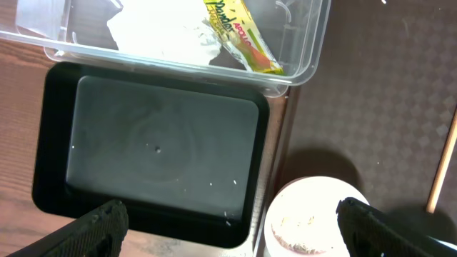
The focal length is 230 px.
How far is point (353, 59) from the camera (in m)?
0.288
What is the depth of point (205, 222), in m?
0.307
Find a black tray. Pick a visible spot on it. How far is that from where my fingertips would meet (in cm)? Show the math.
Where the fingertips would meet: pixel (227, 211), depth ~ 9.5 cm
Black tray: pixel (127, 158), depth ~ 31.4 cm
Forward = object depth - fingertip depth = 31.4 - 9.5 = 21.9 cm
Right of the fingertips ~ -13.8 cm
Down from the fingertips ~ 0.6 cm
Total distance = sqrt(forward**2 + right**2 + down**2) = sqrt(21.9**2 + (-13.8)**2 + 0.6**2) = 25.9 cm
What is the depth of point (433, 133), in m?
0.284
